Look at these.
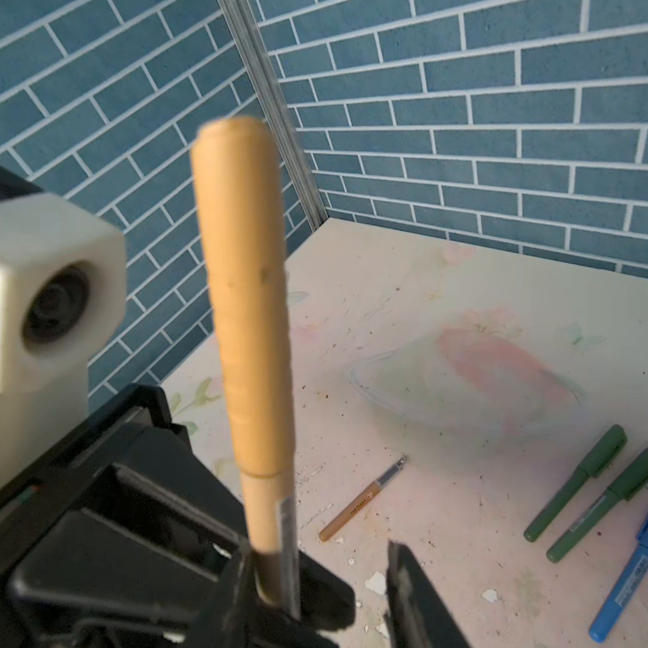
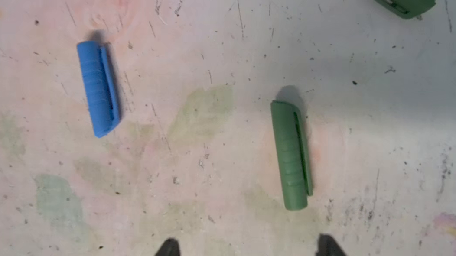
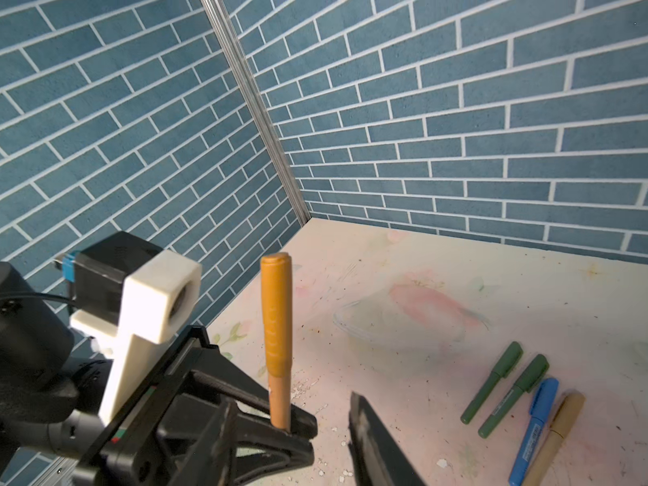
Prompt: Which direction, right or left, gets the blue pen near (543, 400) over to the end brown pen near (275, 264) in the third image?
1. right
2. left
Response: 2. left

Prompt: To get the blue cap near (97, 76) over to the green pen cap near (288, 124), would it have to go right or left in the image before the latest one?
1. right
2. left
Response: 1. right

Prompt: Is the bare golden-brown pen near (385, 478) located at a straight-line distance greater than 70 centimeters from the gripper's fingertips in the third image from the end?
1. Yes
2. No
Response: 2. No

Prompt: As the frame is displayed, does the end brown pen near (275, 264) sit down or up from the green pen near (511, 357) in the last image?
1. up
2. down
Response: 1. up

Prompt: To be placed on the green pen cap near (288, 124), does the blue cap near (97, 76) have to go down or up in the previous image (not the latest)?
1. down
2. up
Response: 1. down

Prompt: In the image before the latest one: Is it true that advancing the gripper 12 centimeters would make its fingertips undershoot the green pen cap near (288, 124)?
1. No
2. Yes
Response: 1. No

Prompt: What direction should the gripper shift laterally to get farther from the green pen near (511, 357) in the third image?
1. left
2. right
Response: 1. left

